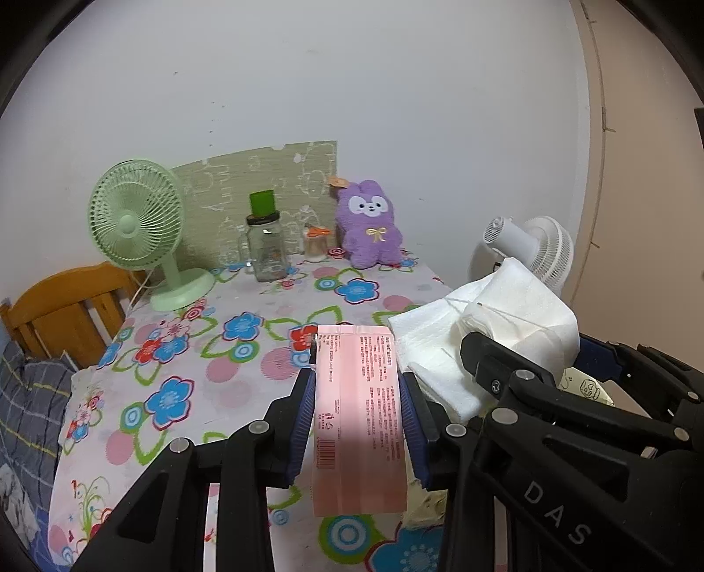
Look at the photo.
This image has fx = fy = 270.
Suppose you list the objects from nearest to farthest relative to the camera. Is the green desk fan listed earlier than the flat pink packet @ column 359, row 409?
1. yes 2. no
2.
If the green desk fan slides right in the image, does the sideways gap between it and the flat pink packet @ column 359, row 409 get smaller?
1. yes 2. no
1.
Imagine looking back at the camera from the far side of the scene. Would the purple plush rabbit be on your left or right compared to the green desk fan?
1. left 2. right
1.
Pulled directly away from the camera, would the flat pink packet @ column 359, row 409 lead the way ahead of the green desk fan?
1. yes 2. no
2.
